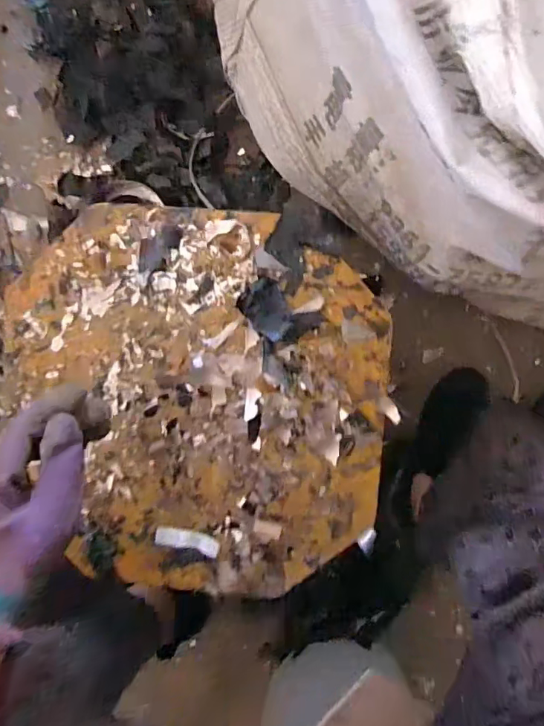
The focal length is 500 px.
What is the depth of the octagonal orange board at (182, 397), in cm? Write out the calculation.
Endpoints: (5, 373), (390, 373)
Real size ≈ 36.3 cm
Apparent size = 390 − 5 = 385 px
Depth = focal length × real size ÷ apparent size = 500 × 36.3 ÷ 385 = 47.1 cm
